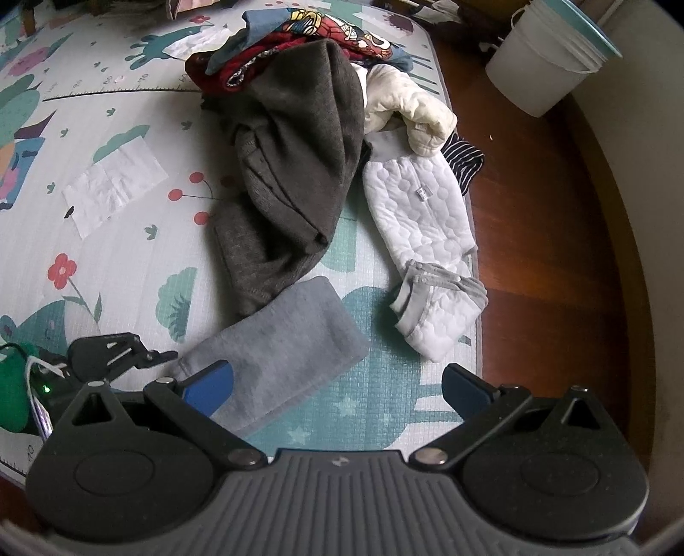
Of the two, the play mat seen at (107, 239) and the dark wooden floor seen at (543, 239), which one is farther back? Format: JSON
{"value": "dark wooden floor"}
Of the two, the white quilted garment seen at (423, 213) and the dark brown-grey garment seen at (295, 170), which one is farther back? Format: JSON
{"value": "white quilted garment"}
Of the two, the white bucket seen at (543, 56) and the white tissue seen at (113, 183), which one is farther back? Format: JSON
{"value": "white bucket"}
